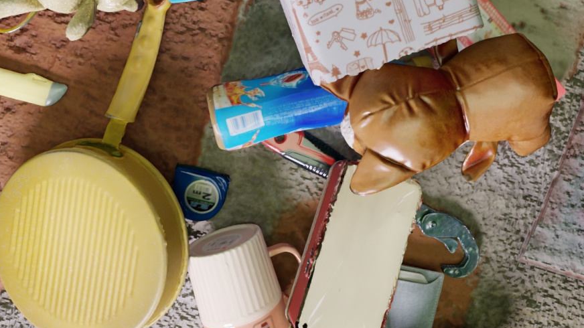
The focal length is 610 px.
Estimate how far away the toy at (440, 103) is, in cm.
54.5
